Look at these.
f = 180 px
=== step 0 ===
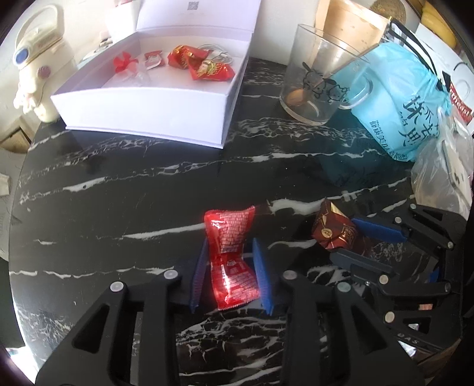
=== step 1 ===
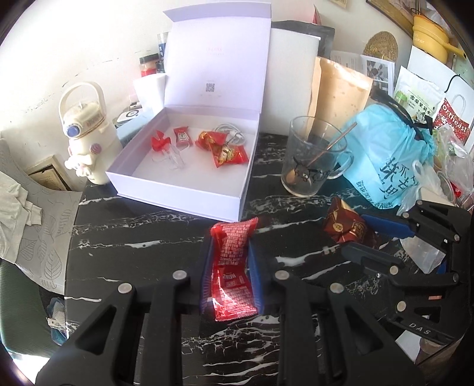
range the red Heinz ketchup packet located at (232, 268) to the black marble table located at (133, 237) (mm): 200
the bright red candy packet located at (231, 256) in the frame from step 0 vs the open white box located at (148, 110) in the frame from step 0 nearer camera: bright red candy packet
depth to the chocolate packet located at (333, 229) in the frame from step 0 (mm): 125
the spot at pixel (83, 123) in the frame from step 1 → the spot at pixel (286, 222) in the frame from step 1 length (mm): 351
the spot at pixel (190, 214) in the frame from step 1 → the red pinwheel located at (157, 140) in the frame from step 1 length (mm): 166
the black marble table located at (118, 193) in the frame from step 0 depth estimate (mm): 137
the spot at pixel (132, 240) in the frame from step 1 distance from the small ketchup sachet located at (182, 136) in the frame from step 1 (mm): 241
